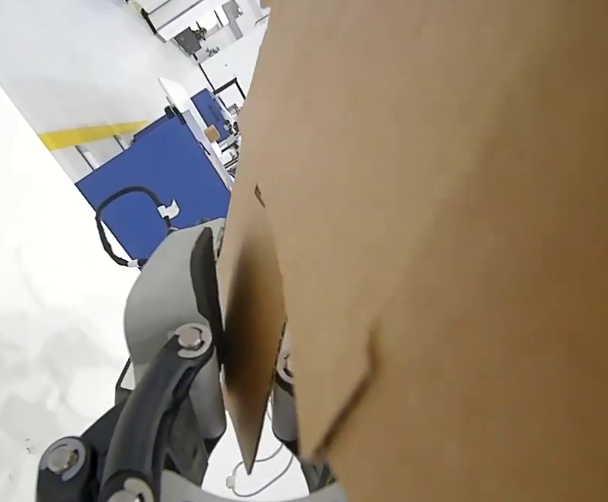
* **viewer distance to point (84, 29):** 311.3 cm
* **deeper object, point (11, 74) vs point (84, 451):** point (11, 74)
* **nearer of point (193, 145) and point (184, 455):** point (184, 455)
